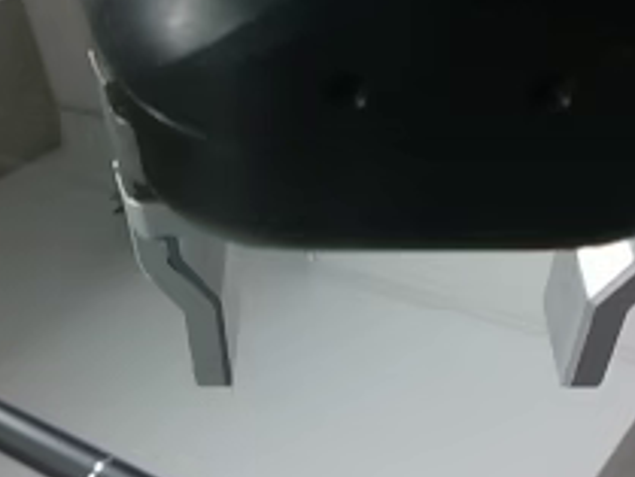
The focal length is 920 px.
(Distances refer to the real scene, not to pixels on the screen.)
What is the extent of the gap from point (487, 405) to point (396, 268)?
0.402 meters

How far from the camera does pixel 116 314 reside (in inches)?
79.08

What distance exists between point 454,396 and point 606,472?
3.896ft

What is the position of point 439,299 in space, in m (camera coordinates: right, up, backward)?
(0.247, -0.123, -1.868)

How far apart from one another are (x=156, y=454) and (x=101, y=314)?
50.6 cm

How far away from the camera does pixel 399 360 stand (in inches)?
68.82

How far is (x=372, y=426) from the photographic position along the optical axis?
159.3 cm

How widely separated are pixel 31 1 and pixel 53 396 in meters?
1.283

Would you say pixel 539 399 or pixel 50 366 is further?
pixel 50 366

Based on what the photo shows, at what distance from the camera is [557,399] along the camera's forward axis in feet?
5.240

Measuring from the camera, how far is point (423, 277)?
6.109 feet

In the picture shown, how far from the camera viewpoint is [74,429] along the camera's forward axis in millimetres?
1679

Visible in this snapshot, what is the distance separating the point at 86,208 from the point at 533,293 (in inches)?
51.18

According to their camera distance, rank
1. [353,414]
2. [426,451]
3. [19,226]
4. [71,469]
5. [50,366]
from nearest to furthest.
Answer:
[71,469]
[426,451]
[353,414]
[50,366]
[19,226]

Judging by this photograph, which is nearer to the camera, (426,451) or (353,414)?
(426,451)

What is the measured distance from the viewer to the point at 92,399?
1.752 m

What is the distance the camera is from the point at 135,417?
169.0cm

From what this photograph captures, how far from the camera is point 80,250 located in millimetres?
2279

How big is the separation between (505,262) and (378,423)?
38.8 cm

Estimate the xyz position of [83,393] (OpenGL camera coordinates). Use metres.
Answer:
(-0.452, -0.300, -1.774)

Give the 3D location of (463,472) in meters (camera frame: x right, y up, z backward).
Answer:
(0.237, -0.379, -1.475)

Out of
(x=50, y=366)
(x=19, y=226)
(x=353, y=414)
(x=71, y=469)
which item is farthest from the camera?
(x=19, y=226)

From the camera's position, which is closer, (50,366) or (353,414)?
(353,414)
